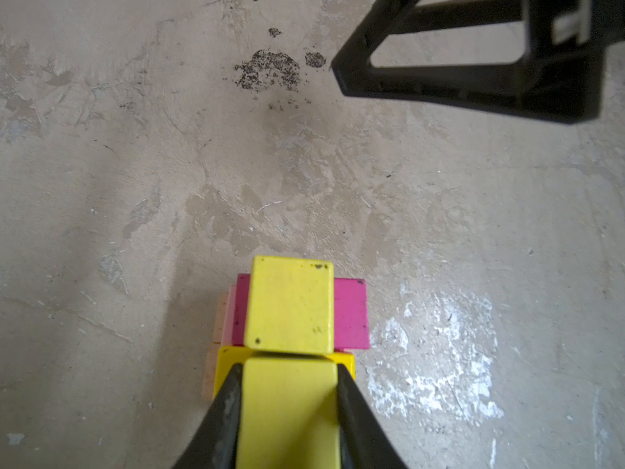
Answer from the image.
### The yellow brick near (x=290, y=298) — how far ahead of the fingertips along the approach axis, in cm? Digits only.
1.0

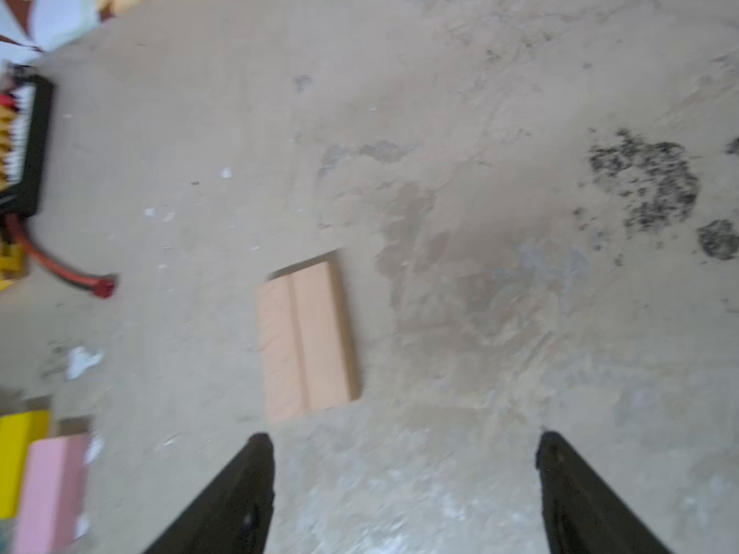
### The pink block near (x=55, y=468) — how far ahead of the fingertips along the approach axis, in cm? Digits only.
9.0

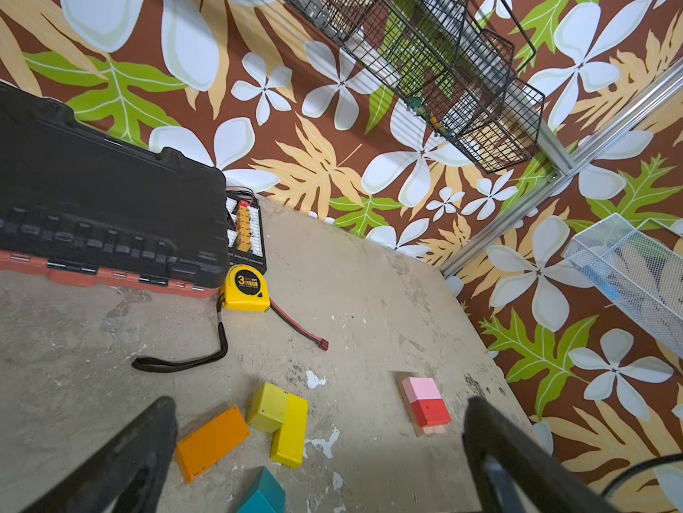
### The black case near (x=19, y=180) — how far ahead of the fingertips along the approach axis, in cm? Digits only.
18.6

